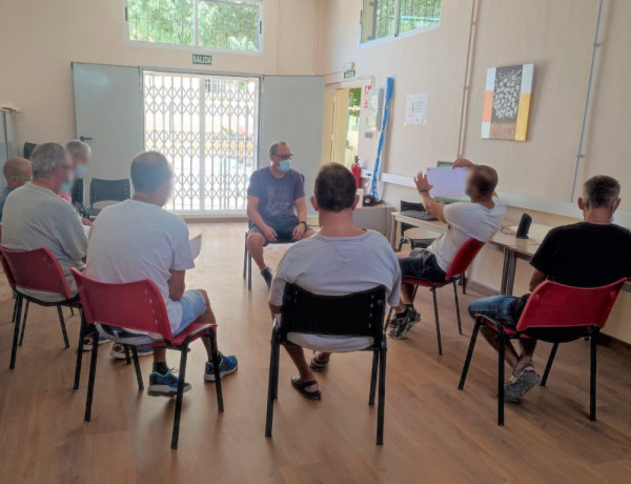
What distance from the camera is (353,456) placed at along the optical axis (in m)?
2.06

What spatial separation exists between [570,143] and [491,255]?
117 centimetres

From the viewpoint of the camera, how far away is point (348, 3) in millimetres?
6750

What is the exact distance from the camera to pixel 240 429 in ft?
7.25

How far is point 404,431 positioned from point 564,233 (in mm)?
1155

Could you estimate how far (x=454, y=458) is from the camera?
2.08 metres

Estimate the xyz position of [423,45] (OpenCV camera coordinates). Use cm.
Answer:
(112, -205, 528)

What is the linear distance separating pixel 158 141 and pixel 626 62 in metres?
5.79

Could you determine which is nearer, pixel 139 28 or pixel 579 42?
pixel 579 42

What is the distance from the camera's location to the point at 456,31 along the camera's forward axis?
4.78m

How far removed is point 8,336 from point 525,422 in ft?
9.72

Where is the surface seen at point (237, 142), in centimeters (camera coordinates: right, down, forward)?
(-116, -147, 751)

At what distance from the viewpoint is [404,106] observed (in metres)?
5.66

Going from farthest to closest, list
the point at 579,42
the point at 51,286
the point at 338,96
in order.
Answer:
the point at 338,96 > the point at 579,42 > the point at 51,286

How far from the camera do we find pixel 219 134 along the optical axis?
7.39 m

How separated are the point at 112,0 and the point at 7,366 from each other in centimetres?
540

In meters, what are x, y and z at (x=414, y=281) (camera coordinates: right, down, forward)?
(0.62, 0.24, 3.13)

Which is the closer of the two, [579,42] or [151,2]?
[579,42]

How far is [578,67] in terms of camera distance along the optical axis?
3568 millimetres

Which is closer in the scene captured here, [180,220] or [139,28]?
[180,220]

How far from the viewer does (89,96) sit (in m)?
6.43

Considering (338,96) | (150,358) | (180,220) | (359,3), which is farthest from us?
(338,96)

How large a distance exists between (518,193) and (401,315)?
61.1 inches
